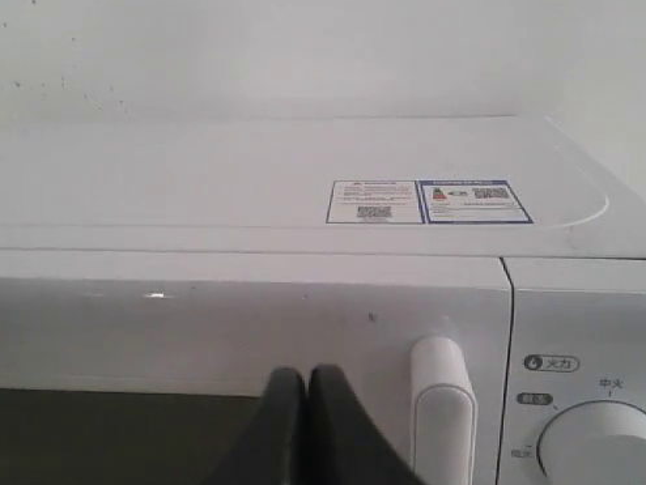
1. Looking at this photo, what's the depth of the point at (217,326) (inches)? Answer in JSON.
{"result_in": 9.9}
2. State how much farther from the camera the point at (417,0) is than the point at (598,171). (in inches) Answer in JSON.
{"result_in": 5.7}
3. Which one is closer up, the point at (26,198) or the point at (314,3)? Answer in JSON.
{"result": "point at (26,198)"}
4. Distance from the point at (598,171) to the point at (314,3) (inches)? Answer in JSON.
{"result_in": 10.5}
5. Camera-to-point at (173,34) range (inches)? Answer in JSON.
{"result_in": 21.2}
